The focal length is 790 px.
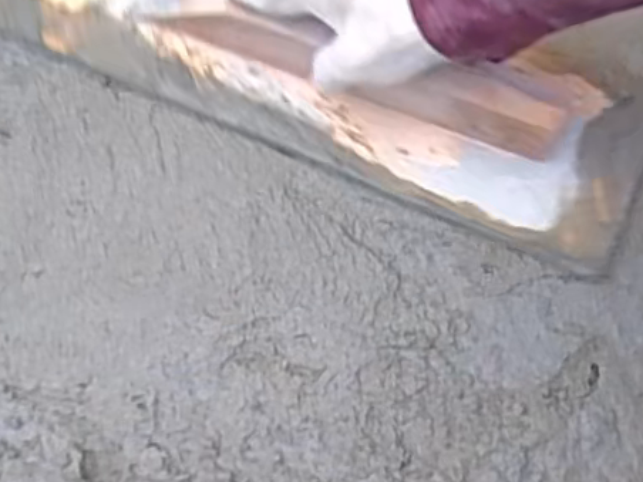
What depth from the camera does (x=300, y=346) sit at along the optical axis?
21.85 inches

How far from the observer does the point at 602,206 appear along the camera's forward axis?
556 millimetres

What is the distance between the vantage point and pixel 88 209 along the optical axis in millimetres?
606

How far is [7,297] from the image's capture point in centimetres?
58.6

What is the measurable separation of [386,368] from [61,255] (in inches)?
9.88

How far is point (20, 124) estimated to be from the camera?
634 millimetres

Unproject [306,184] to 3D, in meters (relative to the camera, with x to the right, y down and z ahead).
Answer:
(-0.010, -0.042, 0.596)

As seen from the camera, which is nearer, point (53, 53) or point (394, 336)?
point (394, 336)

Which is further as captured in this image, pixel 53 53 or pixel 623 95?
pixel 53 53

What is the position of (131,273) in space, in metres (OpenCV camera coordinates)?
(-0.136, 0.024, 0.585)

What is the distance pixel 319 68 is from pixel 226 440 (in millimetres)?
262

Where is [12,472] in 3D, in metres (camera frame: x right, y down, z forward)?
(-0.208, 0.157, 0.549)

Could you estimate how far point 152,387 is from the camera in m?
0.556

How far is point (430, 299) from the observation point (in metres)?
0.556

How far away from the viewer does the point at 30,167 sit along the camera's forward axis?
0.621m

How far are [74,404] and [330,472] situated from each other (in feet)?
0.602

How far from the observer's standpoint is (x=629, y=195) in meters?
0.560

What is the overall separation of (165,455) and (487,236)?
27.1 cm

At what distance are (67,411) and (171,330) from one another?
88 millimetres

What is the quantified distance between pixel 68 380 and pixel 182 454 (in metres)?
0.097
